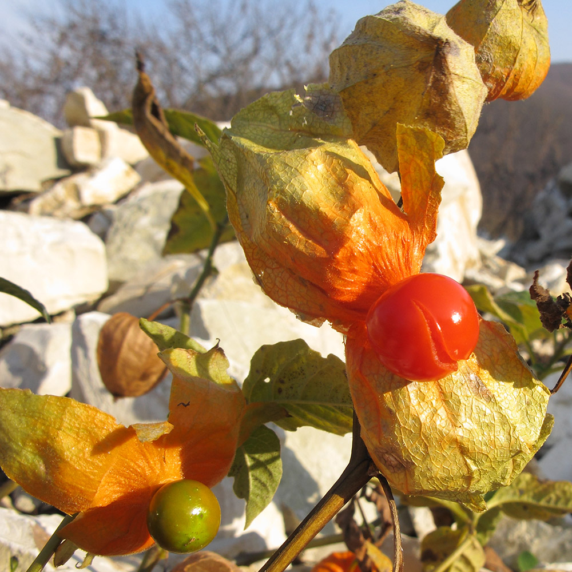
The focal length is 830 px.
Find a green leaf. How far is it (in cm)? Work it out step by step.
Location: (175, 123)
Endpoints: (96, 118), (221, 130)
Apparent span = √((221 − 96)² + (130 − 118)²) = 126 px
Real span ≈ 2.9 cm
Depth = focal length × real span / apparent span = 830 × 2.9 / 126 = 19.1 cm
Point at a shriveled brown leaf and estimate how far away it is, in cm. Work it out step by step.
Location: (163, 138)
Endpoints: (137, 62), (213, 227)
Apparent span = √((213 − 137)² + (227 − 62)²) = 182 px
Real span ≈ 3.8 cm
Depth = focal length × real span / apparent span = 830 × 3.8 / 182 = 17.3 cm
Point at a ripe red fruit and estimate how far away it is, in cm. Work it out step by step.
Location: (424, 326)
Endpoints: (372, 347), (474, 305)
Apparent span = √((474 − 372)² + (347 − 305)²) = 110 px
Real span ≈ 1.5 cm
Depth = focal length × real span / apparent span = 830 × 1.5 / 110 = 11.3 cm
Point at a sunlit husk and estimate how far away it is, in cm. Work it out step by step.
Location: (321, 213)
Endpoints: (225, 130), (397, 281)
Apparent span = √((397 − 225)² + (281 − 130)²) = 229 px
Real span ≈ 3.3 cm
Depth = focal length × real span / apparent span = 830 × 3.3 / 229 = 12.0 cm
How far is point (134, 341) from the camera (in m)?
0.199
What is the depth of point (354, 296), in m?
0.118
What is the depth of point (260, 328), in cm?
24.2
